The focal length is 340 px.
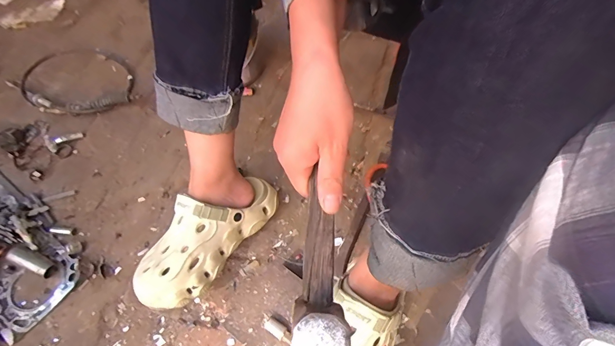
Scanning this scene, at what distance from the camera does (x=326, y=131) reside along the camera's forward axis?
268mm

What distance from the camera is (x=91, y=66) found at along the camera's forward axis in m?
0.75

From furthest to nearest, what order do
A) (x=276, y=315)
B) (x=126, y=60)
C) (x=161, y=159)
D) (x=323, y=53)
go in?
(x=126, y=60), (x=161, y=159), (x=276, y=315), (x=323, y=53)

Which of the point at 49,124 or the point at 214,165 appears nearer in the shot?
the point at 214,165

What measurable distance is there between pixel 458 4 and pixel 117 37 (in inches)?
35.25

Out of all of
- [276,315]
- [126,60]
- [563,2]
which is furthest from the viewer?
[126,60]

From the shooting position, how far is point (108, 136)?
2.226 feet

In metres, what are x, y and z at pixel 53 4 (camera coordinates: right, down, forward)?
(-0.610, -0.405, 0.824)

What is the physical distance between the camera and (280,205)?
63.4 cm

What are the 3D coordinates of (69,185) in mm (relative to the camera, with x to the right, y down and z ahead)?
(-431, 22, 621)

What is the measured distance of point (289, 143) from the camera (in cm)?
28.2

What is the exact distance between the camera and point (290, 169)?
292 mm

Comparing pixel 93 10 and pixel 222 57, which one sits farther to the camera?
pixel 93 10

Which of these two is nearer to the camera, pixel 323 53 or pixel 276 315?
pixel 323 53

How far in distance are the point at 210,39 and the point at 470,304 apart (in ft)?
1.22

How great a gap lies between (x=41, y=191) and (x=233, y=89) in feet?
1.41

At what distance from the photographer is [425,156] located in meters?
0.24

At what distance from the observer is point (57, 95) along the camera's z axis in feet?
2.27

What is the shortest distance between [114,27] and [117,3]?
9.1 cm

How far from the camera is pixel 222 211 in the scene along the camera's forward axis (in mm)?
515

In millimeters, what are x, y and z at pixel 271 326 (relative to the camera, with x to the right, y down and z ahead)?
(-49, 206, 461)

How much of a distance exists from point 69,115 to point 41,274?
0.32 meters

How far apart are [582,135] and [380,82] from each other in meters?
0.69
